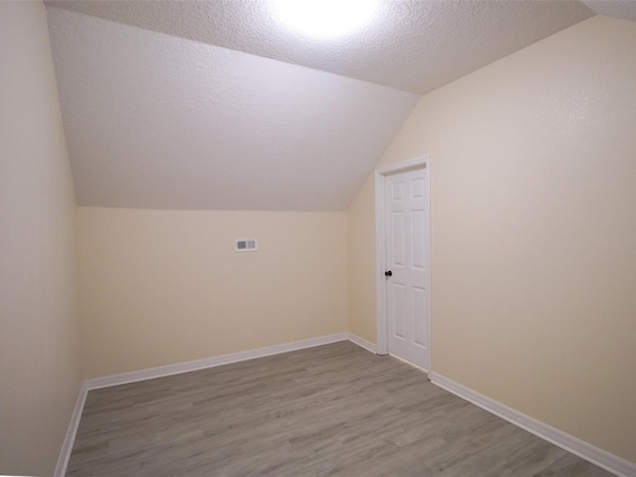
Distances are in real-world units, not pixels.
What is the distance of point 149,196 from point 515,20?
325 cm

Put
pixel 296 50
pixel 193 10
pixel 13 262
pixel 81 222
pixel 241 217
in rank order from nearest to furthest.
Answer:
pixel 13 262, pixel 193 10, pixel 296 50, pixel 81 222, pixel 241 217

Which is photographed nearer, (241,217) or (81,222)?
(81,222)

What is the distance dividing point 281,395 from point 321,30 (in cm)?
285

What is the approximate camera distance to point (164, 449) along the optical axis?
219cm

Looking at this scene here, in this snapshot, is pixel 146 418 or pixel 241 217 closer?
pixel 146 418

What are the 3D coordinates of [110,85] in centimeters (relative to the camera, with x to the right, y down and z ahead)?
(-144, -107, 231)

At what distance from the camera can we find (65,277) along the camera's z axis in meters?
2.41

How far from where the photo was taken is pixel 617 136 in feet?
5.86

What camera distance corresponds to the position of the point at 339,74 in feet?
8.59

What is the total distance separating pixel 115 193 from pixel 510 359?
365 centimetres

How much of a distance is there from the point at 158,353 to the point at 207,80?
265 cm

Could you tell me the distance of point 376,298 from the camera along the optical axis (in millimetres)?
3774

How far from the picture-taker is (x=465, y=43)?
2.16 m

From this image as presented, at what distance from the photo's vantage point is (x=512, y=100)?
7.60ft

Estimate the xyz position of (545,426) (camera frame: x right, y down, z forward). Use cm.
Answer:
(156, 128, 213)

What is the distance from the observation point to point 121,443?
7.45 feet

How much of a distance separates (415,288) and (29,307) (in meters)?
2.96

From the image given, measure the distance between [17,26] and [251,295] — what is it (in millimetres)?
2876

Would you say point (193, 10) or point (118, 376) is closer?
point (193, 10)

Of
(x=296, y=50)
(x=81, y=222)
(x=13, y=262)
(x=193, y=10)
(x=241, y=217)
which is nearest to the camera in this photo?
(x=13, y=262)

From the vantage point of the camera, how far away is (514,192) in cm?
232

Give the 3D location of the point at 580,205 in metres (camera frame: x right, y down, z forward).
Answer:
(1.66, -0.21, 1.95)
